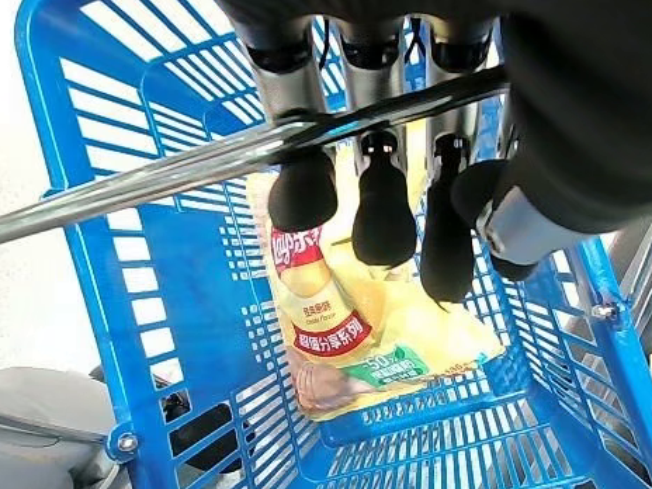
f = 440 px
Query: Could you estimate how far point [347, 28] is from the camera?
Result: 3.4 inches
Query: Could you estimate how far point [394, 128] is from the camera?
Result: 4.3 inches
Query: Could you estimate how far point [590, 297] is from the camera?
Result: 7.2 inches
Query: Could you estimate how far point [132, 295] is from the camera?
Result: 10.7 inches
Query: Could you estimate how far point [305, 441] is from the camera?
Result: 15.2 inches
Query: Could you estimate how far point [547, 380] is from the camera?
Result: 13.4 inches
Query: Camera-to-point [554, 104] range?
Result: 2.3 inches
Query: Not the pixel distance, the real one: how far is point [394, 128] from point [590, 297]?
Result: 5.4 inches
